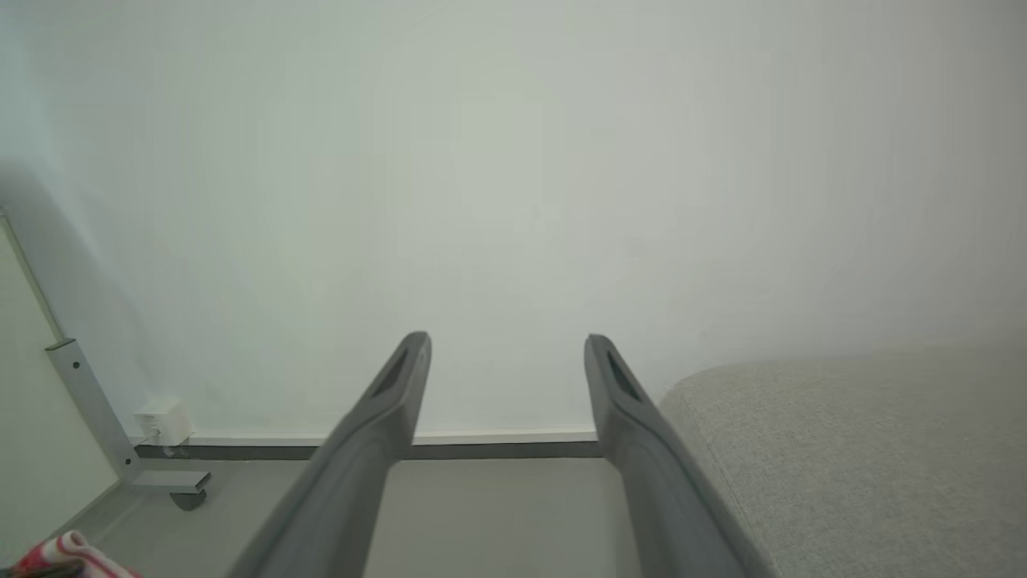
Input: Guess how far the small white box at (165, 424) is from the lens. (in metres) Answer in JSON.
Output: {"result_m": 0.842}
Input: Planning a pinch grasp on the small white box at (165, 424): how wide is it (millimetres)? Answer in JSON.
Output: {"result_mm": 94}
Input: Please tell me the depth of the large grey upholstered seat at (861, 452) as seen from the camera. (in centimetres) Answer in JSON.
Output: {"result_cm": 28.5}
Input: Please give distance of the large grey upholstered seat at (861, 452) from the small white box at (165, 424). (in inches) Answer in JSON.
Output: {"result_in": 46.3}
